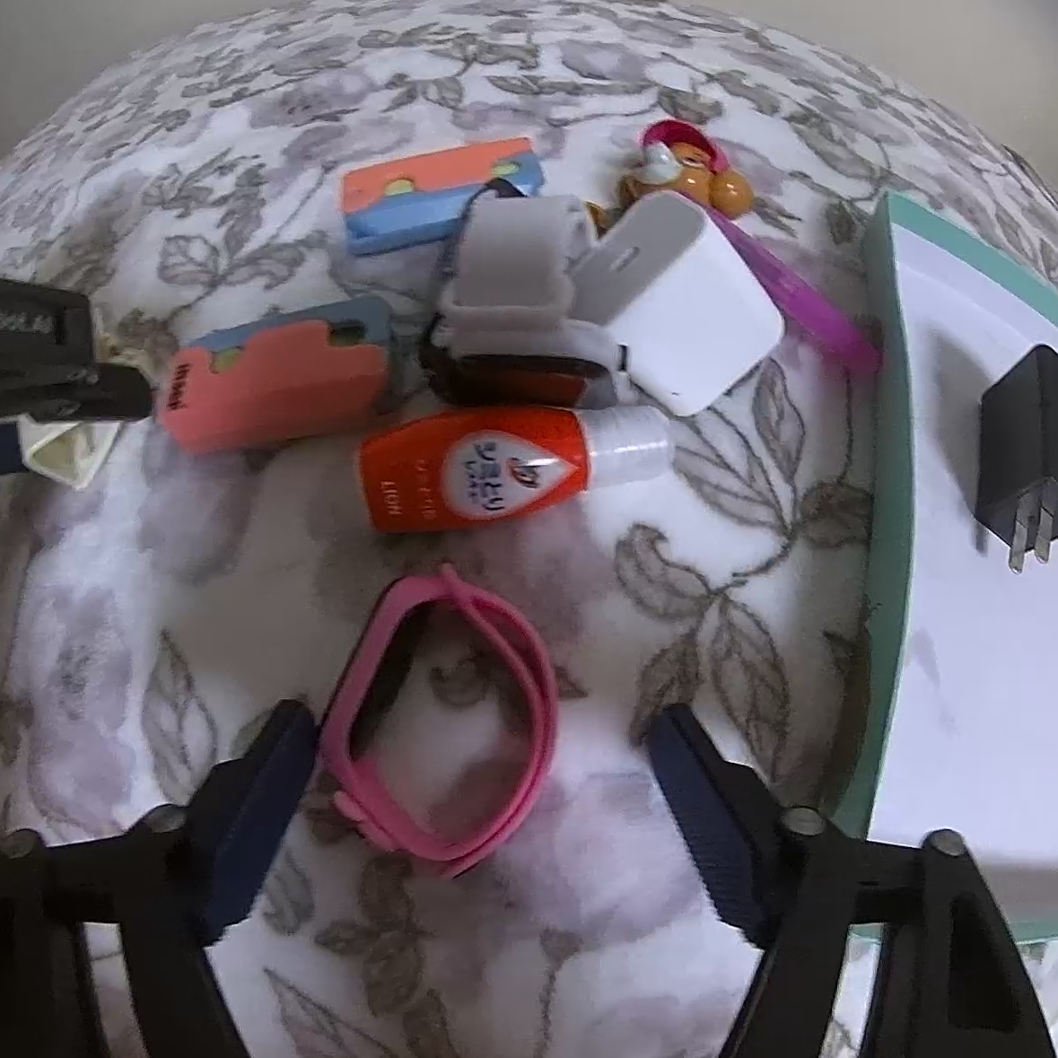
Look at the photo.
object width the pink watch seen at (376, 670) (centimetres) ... 4.8
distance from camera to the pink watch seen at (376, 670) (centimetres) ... 11.8
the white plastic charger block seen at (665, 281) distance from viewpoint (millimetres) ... 98
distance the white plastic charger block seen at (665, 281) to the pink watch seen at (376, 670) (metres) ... 0.103
